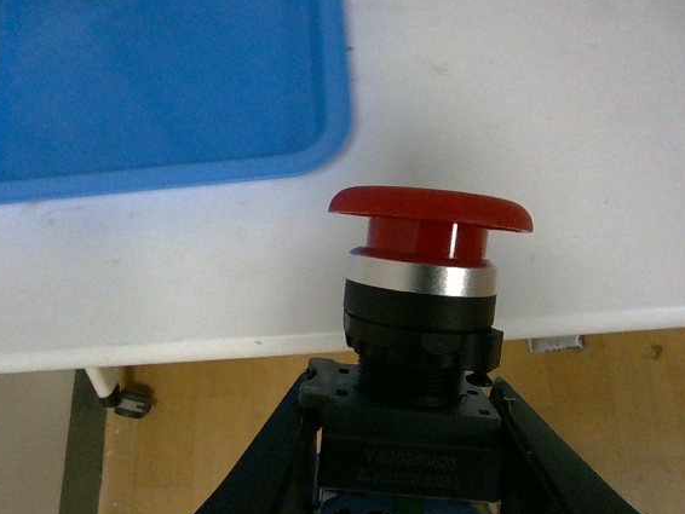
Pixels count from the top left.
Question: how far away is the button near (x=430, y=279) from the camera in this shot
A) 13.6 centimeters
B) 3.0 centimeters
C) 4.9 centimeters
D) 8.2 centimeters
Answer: D

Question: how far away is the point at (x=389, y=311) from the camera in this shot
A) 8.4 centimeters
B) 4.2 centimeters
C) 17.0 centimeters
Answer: A

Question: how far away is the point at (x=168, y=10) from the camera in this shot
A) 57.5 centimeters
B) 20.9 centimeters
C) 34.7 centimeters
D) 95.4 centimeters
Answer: C

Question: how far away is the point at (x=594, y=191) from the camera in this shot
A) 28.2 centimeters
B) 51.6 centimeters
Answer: A

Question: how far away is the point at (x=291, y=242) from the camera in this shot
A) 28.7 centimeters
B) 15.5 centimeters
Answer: A

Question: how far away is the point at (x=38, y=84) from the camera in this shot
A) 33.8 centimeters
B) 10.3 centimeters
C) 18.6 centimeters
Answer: A

